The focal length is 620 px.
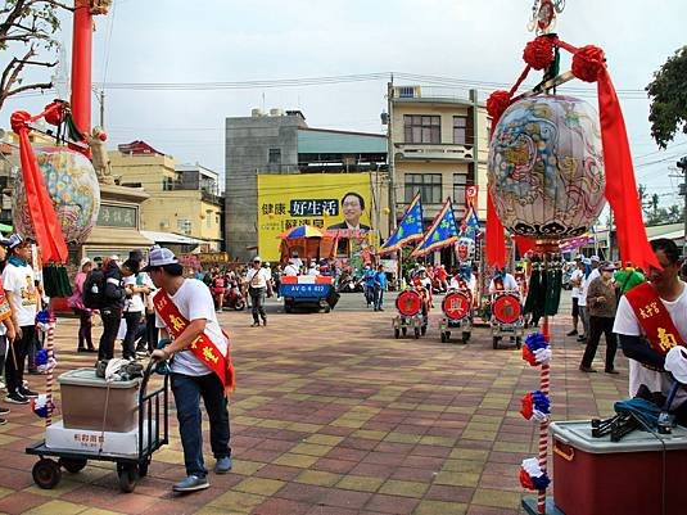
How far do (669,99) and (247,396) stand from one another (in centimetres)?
854

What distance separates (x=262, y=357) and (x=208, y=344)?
229 inches

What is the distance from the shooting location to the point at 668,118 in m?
10.8

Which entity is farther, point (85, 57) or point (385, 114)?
point (385, 114)

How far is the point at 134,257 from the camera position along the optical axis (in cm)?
907

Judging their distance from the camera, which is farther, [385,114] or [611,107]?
[385,114]

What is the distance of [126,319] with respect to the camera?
32.3ft

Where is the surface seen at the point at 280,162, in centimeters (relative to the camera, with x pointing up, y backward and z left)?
(623, -4072, 413)

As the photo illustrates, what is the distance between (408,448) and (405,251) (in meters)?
25.5

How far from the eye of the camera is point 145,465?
15.0ft

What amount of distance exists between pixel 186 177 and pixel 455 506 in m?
41.0

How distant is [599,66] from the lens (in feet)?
12.4

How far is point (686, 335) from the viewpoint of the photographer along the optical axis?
11.5 ft

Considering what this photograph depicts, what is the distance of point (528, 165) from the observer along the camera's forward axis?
3905mm

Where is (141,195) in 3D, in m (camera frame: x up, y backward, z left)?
(1.55, -15.60, 5.08)

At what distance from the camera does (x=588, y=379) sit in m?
8.63

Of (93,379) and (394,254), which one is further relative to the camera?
(394,254)

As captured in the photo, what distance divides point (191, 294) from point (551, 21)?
3.07m

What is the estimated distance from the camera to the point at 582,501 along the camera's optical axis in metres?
3.07

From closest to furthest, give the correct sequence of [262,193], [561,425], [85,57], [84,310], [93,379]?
[561,425] < [93,379] < [84,310] < [85,57] < [262,193]

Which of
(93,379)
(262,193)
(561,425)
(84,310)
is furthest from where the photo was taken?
(262,193)

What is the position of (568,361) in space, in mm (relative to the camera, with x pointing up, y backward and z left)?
(-1694, -10199, -3659)

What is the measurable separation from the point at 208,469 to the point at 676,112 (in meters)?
9.66
